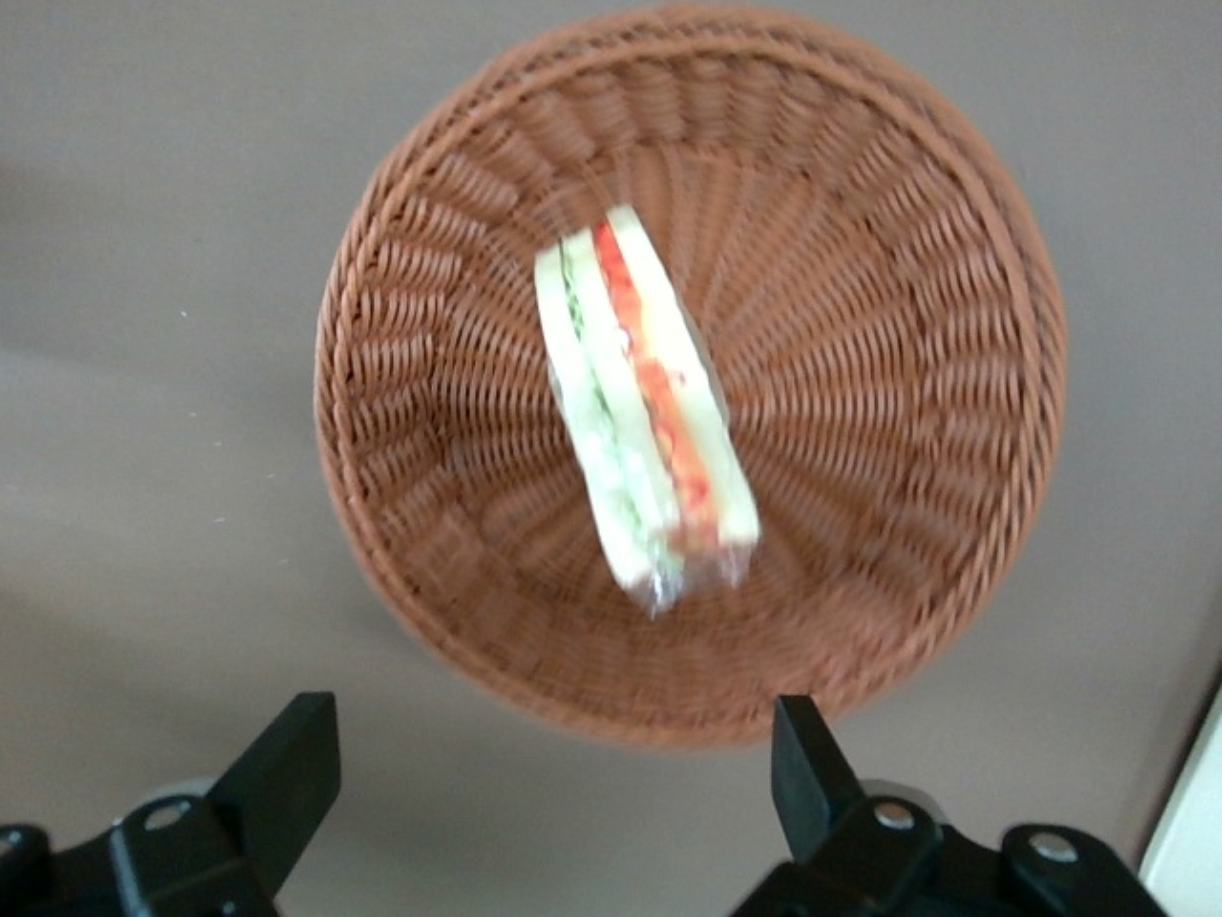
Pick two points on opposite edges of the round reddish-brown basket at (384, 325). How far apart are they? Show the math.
Real span: about 28.7 cm
Edge pixels: (316, 376), (1062, 376)
Apparent span = 1062 - 316 = 746 px
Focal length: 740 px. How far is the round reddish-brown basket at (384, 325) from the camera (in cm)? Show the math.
Distance from the camera = focal length * real span / apparent span = 740 * 28.7 / 746 = 28.5 cm
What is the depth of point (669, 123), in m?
0.295
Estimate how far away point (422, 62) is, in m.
0.312
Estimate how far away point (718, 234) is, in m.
0.314
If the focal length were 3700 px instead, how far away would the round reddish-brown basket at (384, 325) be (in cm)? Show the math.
Distance from the camera = focal length * real span / apparent span = 3700 * 28.7 / 746 = 142.3 cm
